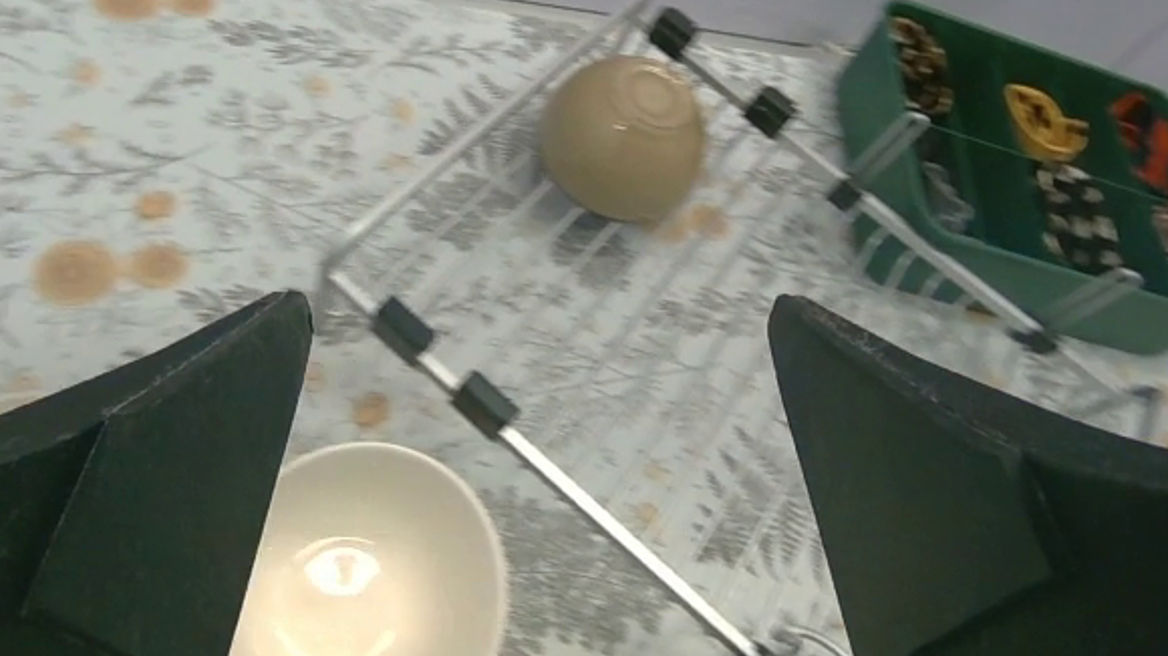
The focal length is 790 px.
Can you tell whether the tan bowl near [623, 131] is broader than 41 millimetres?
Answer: Yes
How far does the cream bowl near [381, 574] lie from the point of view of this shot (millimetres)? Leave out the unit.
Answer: 354
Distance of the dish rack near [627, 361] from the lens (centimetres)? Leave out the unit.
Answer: 49.0
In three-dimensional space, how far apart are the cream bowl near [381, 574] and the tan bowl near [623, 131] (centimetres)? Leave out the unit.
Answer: 26.3
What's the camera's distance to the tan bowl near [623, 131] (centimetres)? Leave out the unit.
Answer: 45.8
